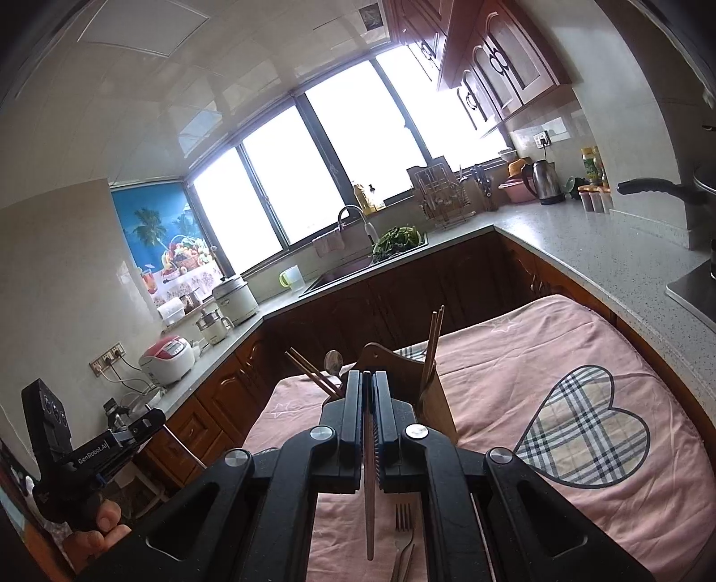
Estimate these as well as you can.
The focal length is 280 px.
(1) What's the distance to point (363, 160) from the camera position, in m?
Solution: 1.866 metres
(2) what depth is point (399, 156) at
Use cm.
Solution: 180.4 centimetres
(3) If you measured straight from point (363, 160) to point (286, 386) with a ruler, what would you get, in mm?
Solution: 1757 millimetres
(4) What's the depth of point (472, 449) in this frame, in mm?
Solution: 327 millimetres
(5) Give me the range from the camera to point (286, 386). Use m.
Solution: 0.736 metres
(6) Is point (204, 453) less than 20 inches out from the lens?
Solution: no
